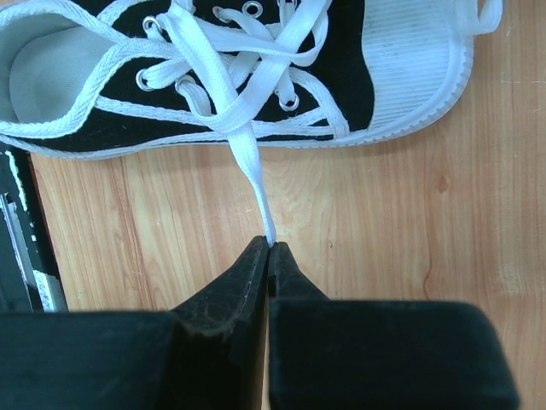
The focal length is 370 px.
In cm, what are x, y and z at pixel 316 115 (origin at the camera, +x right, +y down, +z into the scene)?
(1.9, -3.9, 15.9)

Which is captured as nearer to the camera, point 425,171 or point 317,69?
point 317,69

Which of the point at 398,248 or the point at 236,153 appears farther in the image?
the point at 398,248

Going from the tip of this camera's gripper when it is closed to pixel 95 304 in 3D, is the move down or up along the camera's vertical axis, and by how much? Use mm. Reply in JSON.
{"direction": "down", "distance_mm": 54}

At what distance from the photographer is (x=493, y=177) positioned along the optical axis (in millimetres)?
193

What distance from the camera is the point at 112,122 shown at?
0.153 meters

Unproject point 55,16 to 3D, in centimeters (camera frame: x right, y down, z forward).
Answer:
(-9.3, -8.1, 15.8)

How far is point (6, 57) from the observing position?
19.1cm

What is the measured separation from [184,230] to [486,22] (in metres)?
0.196

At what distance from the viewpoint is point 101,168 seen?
0.243 metres

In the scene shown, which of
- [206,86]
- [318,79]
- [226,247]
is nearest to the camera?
[206,86]

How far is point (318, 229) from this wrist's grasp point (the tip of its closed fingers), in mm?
76

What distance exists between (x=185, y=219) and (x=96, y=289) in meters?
0.090

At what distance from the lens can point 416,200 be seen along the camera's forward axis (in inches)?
8.02

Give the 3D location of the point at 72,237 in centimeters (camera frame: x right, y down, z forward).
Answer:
(-13.9, 2.2, 25.9)

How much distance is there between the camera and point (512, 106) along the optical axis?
184 millimetres

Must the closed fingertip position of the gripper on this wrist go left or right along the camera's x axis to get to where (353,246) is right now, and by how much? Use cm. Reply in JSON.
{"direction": "right", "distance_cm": 4.9}

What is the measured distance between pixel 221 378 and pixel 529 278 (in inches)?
8.21

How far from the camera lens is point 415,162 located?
0.200 meters

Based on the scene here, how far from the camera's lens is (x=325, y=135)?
0.547ft

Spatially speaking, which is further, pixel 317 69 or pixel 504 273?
pixel 504 273

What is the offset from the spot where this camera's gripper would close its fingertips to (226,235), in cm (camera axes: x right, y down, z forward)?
(-2.8, 0.2, 8.4)

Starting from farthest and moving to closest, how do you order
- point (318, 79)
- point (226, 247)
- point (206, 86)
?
point (226, 247) > point (318, 79) > point (206, 86)

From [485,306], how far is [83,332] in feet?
0.747

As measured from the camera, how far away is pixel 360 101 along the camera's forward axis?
0.522 ft

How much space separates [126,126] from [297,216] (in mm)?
108

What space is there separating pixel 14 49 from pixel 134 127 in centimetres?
9.3
